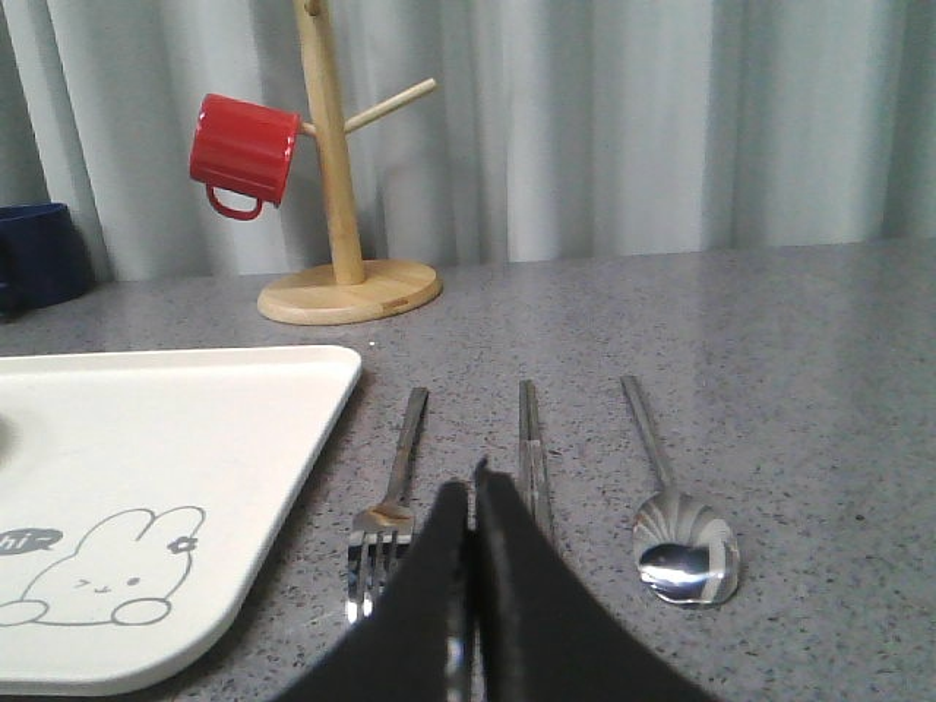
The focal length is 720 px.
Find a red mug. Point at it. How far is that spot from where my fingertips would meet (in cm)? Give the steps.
Where the fingertips would meet: at (481, 531), depth ≈ 11.7 cm
Red mug: at (244, 139), depth ≈ 50.9 cm
Forward = object depth − fingertip depth = 50.9 − 11.7 = 39.2 cm
Right of the fingertips ≈ -15.7 cm
Down from the fingertips ≈ -16.9 cm
Distance = √(forward² + right² + down²) = √(39.2² + (-15.7)² + (-16.9)²) = 45.5 cm
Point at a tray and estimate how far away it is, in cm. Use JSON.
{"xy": [154, 467], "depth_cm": 35.2}
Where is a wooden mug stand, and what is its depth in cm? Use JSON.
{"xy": [345, 291], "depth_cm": 57.4}
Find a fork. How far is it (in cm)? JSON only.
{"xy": [382, 527], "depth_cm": 26.5}
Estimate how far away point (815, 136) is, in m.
0.624
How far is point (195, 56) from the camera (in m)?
0.638
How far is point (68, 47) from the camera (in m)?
0.631
